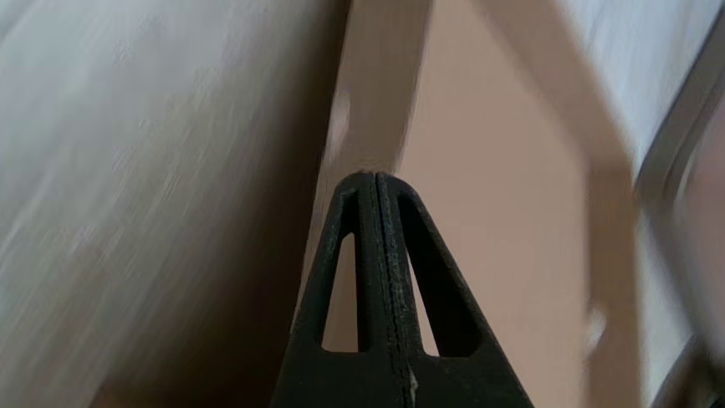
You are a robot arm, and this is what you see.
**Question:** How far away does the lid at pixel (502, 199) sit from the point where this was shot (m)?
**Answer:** 0.34 meters

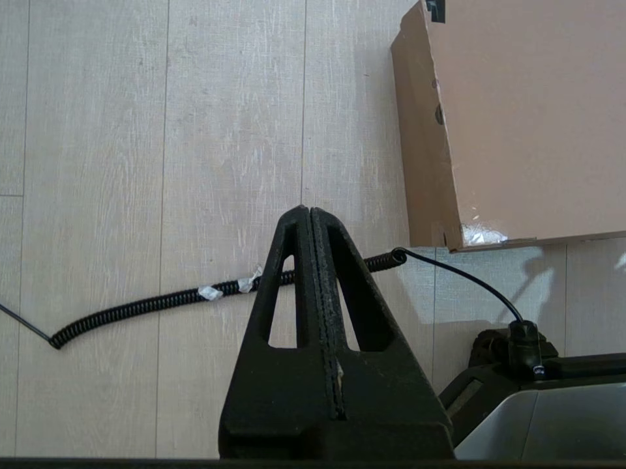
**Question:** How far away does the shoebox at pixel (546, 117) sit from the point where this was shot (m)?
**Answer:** 0.53 meters

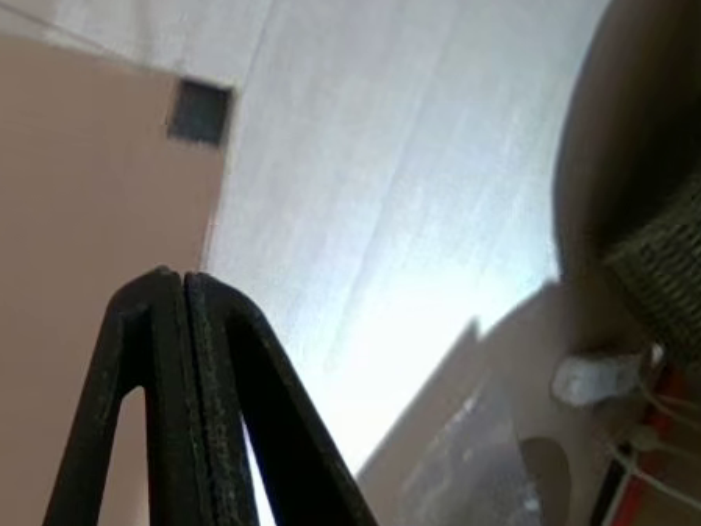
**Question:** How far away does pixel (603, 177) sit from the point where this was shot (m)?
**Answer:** 1.09 meters

